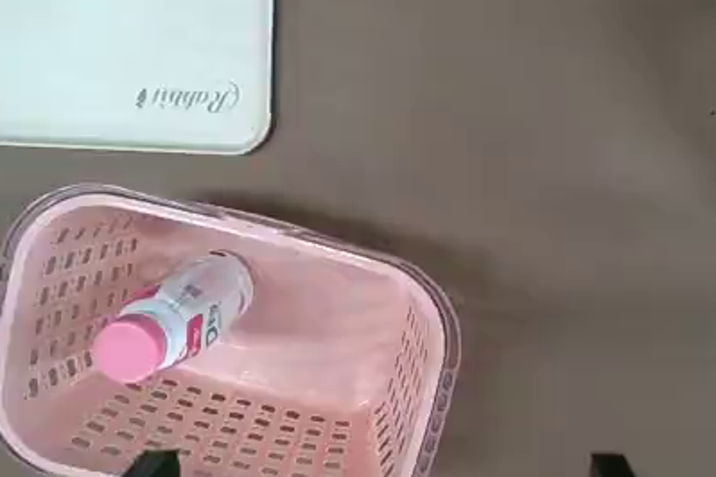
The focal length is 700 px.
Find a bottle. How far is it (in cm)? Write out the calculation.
Pixel: (174, 320)
Edges: (153, 290), (197, 353)
Size in the image = sqrt((197 - 153)^2 + (353 - 290)^2) = 77 px
Physical size ≈ 5.2 cm
Depth = focal length * physical size / size in the image = 700 * 5.2 / 77 = 47.3 cm
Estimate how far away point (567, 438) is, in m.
0.642
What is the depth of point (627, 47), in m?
0.598
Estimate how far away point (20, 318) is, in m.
0.449
